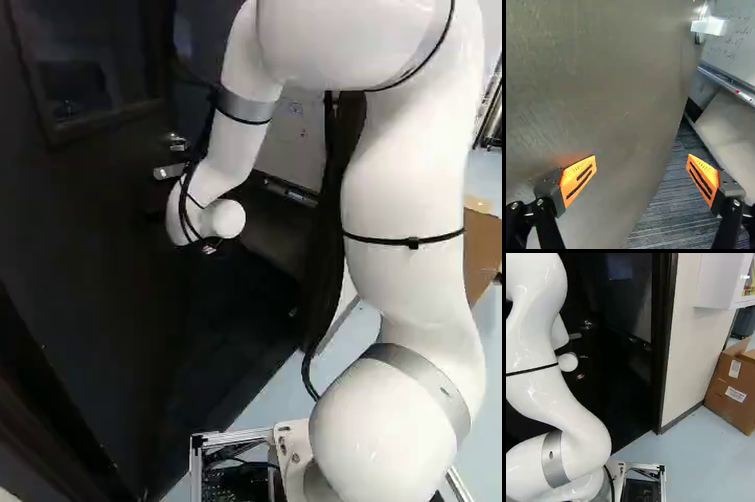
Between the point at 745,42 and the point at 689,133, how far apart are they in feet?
3.069

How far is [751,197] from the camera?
0.789 metres

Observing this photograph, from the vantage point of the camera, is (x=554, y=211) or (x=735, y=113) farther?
(x=735, y=113)

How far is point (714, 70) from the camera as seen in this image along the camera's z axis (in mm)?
987

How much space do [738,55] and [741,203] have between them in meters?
1.031

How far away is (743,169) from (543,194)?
1.256m

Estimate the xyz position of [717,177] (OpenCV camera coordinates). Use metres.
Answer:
(0.092, 0.056, 0.124)

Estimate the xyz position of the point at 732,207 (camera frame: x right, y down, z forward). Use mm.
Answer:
(83, 68, 92)

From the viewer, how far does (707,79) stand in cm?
146.1

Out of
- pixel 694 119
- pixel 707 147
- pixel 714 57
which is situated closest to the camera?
pixel 714 57

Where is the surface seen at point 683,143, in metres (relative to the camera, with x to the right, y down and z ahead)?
(0.570, 0.201, 1.302)

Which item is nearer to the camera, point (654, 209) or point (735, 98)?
point (654, 209)

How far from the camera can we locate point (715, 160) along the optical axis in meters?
1.118

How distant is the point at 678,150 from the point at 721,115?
0.530 metres

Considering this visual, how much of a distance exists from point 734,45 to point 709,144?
84.8 centimetres

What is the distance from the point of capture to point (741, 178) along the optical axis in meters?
0.882

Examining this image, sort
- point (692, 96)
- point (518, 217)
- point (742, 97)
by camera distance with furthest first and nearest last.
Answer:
point (692, 96) > point (742, 97) > point (518, 217)

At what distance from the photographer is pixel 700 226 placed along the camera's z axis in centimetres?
73.4

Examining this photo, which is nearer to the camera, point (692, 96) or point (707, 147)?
point (707, 147)

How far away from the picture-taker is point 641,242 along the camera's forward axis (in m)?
0.693

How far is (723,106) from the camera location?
1117 mm

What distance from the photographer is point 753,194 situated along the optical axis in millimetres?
784

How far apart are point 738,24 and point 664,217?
134.1cm
